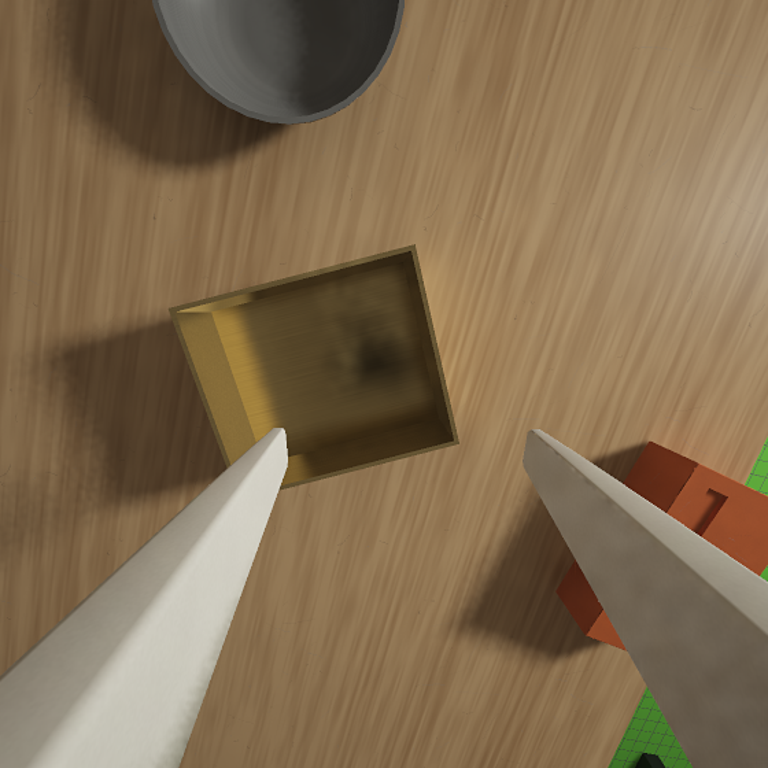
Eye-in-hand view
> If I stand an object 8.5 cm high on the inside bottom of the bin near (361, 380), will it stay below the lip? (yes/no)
No.
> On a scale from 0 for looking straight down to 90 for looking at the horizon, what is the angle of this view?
Approx. 12°.
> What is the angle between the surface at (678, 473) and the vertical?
Approx. 0°.
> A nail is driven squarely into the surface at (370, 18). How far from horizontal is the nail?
Approx. 50°.
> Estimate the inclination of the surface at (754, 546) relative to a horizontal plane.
Approx. 0°.
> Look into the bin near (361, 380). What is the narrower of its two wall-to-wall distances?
Approx. 10.9 cm.
